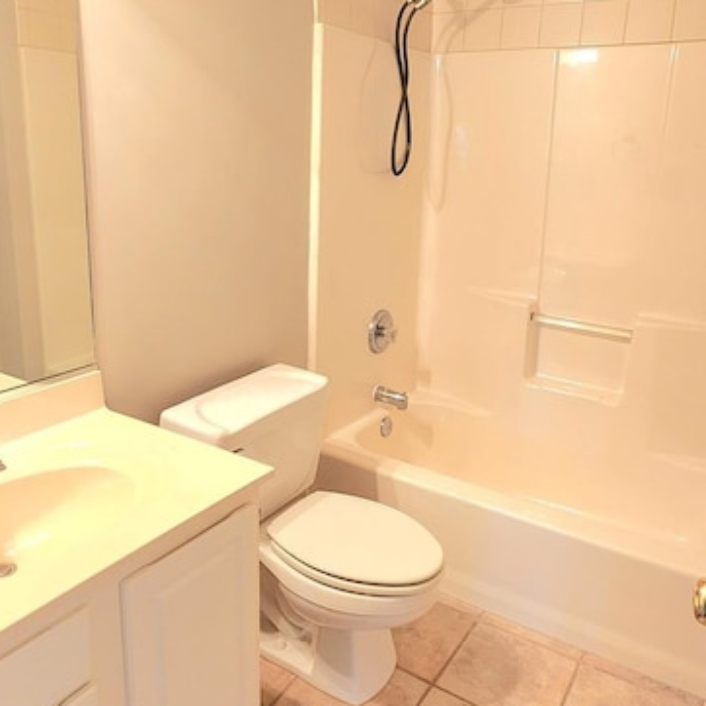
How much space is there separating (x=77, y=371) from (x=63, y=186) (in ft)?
1.36

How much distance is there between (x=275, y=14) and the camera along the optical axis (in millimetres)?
1810

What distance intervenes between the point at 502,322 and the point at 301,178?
1027mm

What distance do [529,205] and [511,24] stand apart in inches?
25.7

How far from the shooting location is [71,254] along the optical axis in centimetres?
149

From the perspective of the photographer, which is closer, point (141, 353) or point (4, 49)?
point (4, 49)

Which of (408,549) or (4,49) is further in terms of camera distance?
(408,549)

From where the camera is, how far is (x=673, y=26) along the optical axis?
2.05 meters

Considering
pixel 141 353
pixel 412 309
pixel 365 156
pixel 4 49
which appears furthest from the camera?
pixel 412 309

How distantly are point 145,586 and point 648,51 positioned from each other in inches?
83.9

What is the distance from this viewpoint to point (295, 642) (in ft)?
6.53

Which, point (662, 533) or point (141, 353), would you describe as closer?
point (141, 353)

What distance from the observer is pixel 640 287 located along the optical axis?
7.57 feet

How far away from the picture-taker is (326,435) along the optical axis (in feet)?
7.74

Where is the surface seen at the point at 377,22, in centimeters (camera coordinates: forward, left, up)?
(216, -8, 112)

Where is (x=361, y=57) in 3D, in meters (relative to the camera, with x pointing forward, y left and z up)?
(2.13, -0.03, 0.98)

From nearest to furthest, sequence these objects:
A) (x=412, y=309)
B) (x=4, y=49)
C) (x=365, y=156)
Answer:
1. (x=4, y=49)
2. (x=365, y=156)
3. (x=412, y=309)

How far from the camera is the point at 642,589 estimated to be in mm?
1886

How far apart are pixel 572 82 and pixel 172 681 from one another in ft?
6.98

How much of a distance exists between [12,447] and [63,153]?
0.63 metres

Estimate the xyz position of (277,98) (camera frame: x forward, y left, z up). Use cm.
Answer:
(188, 22, 74)

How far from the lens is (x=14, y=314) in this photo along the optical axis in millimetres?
1409

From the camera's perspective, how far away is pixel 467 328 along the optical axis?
8.87ft
